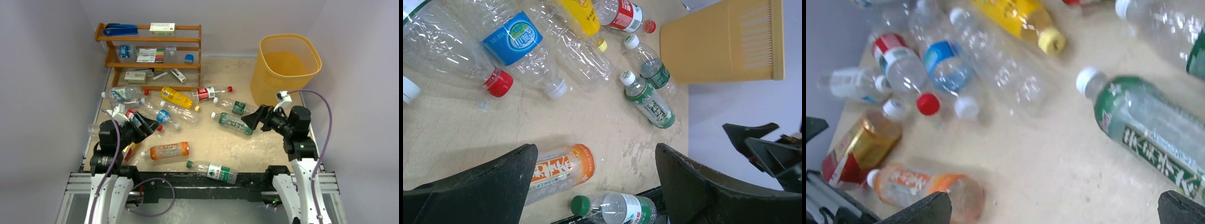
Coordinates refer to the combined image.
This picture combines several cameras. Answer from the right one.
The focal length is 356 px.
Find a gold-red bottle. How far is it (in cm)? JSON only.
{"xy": [862, 148], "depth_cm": 57.1}
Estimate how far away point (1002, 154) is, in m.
0.471
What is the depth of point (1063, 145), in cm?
42.0
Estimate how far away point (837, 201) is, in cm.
67.1
